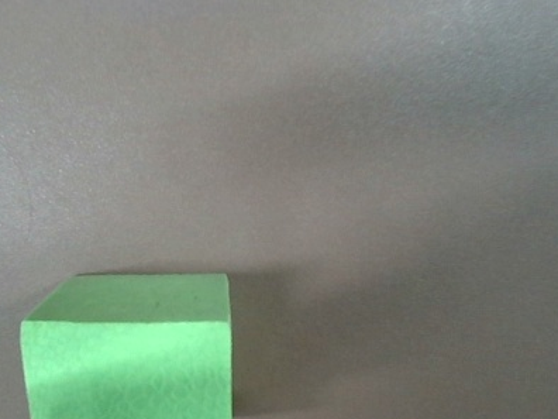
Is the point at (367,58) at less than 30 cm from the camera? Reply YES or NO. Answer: YES
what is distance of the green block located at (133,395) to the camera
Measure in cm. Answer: Roughly 14.8 cm.
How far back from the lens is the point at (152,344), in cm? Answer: Depth: 14.7 cm.
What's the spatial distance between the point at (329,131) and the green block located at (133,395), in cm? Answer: Close to 11.5 cm.
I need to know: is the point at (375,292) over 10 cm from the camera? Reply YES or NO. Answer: YES
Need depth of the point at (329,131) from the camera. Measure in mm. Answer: 205 mm from the camera.
